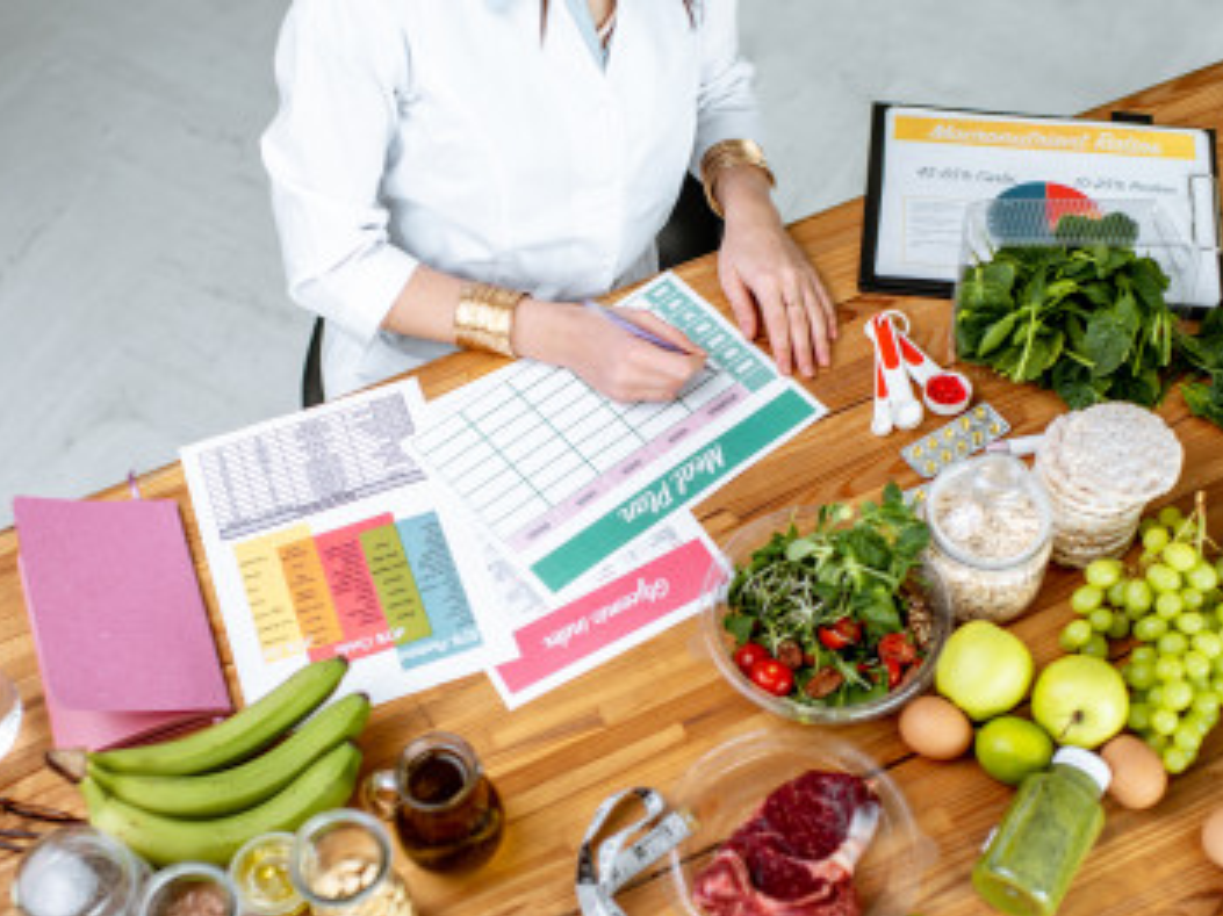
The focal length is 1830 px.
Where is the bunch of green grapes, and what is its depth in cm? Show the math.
Location: (1172, 632)
Edge pixels: (1158, 513), (1193, 761)
Apparent size = √((1193 - 1158)² + (761 - 513)²) = 250 px
True size ≈ 16.8 cm
Depth = focal length · true size / apparent size = 1830 · 16.8 / 250 = 123.0 cm
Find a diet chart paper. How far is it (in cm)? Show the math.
Location: (604, 447)
Edge pixels: (454, 492), (792, 381)
Apparent size = √((792 - 454)² + (492 - 381)²) = 356 px
True size ≈ 27.0 cm
Depth = focal length · true size / apparent size = 1830 · 27.0 / 356 = 138.8 cm
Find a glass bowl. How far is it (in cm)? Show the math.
Location: (743, 799)
Edge pixels: (681, 781), (918, 893)
Apparent size = √((918 - 681)² + (893 - 781)²) = 262 px
True size ≈ 17.5 cm
Depth = focal length · true size / apparent size = 1830 · 17.5 / 262 = 122.2 cm
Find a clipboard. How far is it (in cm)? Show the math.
Location: (1026, 168)
Edge pixels: (869, 189), (1217, 182)
Apparent size = √((1217 - 869)² + (189 - 182)²) = 348 px
True size ≈ 29.0 cm
Depth = focal length · true size / apparent size = 1830 · 29.0 / 348 = 152.5 cm
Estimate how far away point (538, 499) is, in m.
1.367
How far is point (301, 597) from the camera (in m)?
1.331
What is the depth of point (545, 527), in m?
1.351
